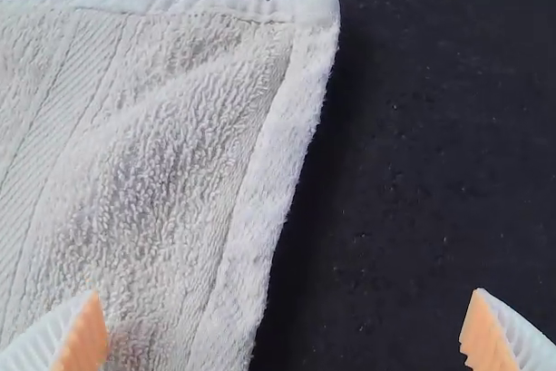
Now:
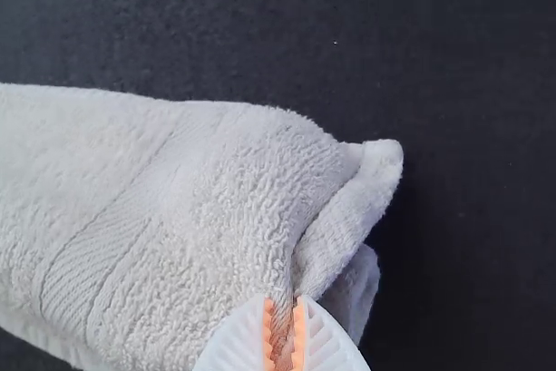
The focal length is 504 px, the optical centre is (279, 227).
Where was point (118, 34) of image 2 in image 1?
out of view
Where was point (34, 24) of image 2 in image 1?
out of view
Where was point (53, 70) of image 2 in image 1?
out of view
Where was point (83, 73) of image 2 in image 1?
out of view
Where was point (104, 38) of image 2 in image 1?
out of view
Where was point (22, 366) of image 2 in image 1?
out of view
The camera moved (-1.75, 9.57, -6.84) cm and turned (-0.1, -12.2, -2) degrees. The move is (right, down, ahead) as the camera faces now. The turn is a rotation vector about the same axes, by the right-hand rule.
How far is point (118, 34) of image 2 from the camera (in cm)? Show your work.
Same point in image 1: out of view, so can't triangulate
Estimated depth ~ 23.1 cm
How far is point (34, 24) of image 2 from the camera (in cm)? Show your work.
Same point in image 1: out of view, so can't triangulate
Estimated depth ~ 25.6 cm
